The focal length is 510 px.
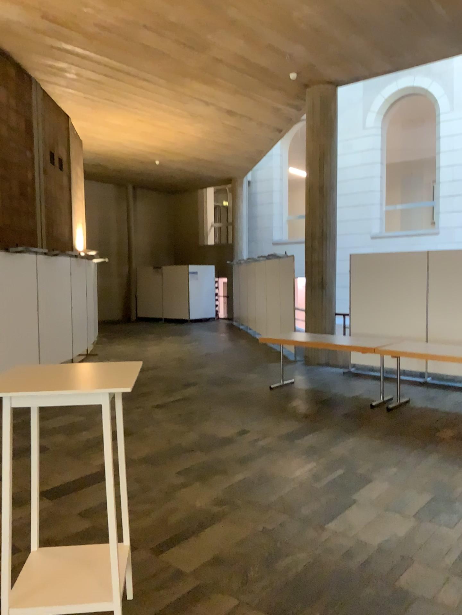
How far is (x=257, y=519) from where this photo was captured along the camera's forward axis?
10.9 feet

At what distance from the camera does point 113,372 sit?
224 centimetres

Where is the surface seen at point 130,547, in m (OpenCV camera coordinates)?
(-0.58, 1.43, 2.97)

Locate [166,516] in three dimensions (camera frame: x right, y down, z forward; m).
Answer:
(-0.42, 1.41, 3.35)

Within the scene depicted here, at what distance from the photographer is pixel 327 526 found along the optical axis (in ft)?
10.6

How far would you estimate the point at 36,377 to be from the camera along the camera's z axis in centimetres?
215

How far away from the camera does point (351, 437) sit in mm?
4902

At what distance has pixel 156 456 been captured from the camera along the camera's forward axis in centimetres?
445

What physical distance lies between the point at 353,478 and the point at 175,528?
4.92 ft

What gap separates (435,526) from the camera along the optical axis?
323 centimetres

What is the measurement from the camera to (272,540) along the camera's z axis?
10.0 ft

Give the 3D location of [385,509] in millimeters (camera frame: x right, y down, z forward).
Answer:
(1039, 1400, 3443)

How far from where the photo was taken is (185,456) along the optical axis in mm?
4438

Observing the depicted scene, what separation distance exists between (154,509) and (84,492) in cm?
61
